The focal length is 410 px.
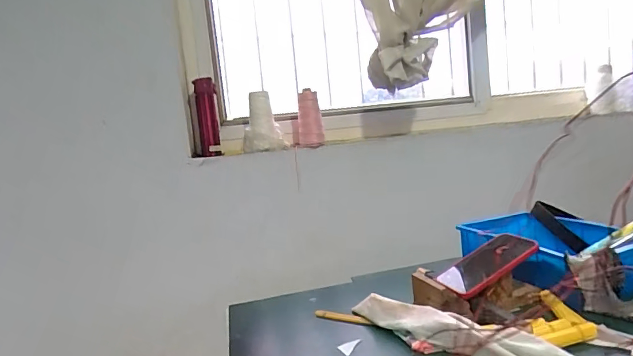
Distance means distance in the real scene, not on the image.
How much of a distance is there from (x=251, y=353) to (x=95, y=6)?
1157mm

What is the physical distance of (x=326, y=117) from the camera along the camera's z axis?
127.5 centimetres

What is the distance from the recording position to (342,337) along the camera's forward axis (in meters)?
0.63

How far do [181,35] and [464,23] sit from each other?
2.989 ft

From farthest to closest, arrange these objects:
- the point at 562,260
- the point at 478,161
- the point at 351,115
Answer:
the point at 478,161, the point at 351,115, the point at 562,260

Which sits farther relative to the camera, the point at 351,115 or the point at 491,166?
the point at 491,166

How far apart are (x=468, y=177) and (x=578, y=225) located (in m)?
0.67

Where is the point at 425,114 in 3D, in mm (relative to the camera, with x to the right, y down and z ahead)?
(350, -203, 1327)

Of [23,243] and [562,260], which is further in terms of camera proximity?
[23,243]

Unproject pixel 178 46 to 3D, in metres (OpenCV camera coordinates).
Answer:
(-0.365, -0.346, 1.092)

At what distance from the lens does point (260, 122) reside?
1157 mm

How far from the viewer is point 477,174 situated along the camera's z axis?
145.1cm

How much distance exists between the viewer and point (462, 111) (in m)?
1.38

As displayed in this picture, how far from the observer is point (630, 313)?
1.954 ft

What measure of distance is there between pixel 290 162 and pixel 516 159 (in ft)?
2.67

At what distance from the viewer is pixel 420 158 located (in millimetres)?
1379

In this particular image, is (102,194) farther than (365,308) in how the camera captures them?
Yes

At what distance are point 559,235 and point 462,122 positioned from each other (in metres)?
0.63

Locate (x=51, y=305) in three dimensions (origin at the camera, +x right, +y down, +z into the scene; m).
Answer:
(-0.788, 0.380, 1.232)

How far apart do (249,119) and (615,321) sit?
0.93 metres

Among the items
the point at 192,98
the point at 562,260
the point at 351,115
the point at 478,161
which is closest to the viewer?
the point at 562,260

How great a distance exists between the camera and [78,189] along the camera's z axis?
1.37 metres

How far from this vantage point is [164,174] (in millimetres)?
1237
